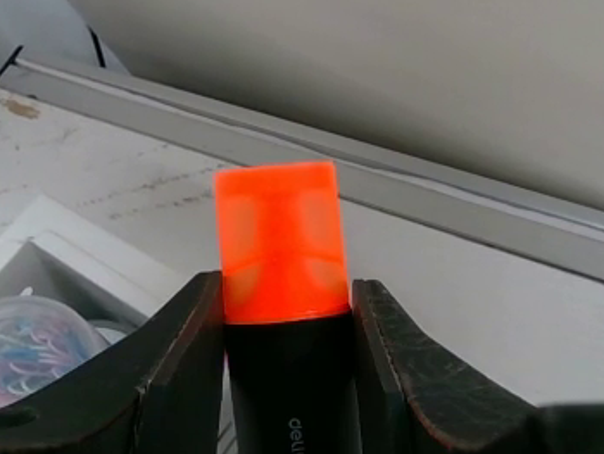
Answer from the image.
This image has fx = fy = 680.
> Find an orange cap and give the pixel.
(275, 242)
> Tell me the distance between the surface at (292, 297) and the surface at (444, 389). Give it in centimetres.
~5.0cm.
